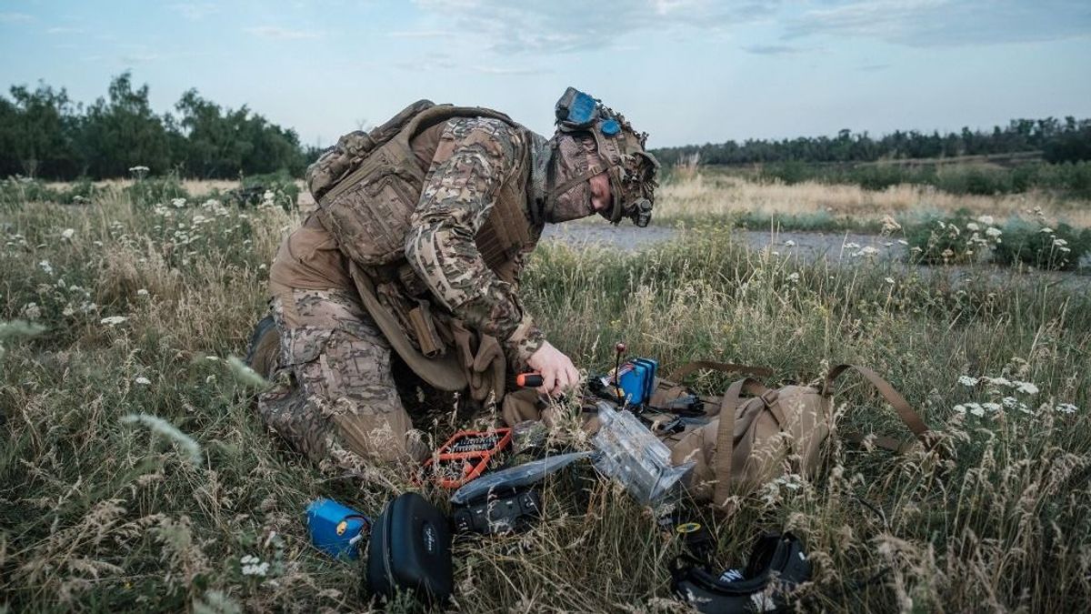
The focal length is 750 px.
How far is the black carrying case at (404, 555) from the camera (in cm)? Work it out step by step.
Edge pixels: (420, 494), (420, 599)
Physical size ≈ 34.7 cm
Apparent size = 599 - 494 = 105 px
Distance = focal length · physical size / apparent size = 750 · 34.7 / 105 = 247.9 cm
